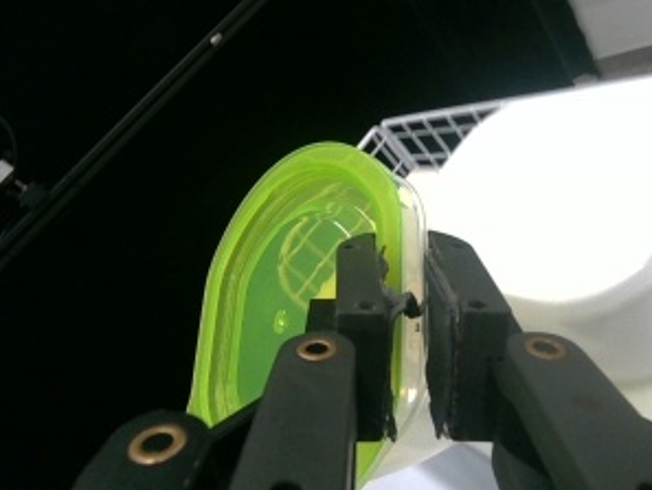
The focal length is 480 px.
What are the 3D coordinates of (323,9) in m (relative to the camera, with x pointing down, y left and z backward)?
(-0.604, 0.003, -1.227)

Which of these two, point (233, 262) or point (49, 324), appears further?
point (49, 324)

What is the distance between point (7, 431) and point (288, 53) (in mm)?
1061

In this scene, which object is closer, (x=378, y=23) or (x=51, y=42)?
(x=51, y=42)

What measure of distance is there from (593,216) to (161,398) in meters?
1.198

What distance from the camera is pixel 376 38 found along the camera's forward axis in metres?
1.308

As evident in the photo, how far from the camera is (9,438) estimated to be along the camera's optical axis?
104.4cm

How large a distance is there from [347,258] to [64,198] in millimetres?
1075

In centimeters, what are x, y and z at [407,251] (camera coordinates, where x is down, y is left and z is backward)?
(0.2, -1.9, -11.2)

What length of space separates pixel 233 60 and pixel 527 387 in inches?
47.71

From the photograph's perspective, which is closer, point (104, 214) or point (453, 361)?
point (453, 361)

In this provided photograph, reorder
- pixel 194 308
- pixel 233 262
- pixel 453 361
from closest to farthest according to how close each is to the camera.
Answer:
1. pixel 453 361
2. pixel 233 262
3. pixel 194 308

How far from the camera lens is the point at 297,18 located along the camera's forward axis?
1202 millimetres

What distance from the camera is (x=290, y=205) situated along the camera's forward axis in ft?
0.648

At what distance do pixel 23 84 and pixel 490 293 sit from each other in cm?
116.0

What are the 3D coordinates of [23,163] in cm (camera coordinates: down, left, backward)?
(-16.6, 61.5, -101.0)

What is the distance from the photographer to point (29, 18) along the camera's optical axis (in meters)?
0.984

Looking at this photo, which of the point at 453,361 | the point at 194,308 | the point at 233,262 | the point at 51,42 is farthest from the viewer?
the point at 194,308

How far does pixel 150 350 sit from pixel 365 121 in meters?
0.820

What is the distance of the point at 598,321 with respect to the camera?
148mm

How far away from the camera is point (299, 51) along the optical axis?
122.3 cm

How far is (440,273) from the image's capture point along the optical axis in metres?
0.093

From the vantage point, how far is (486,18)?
1.299m
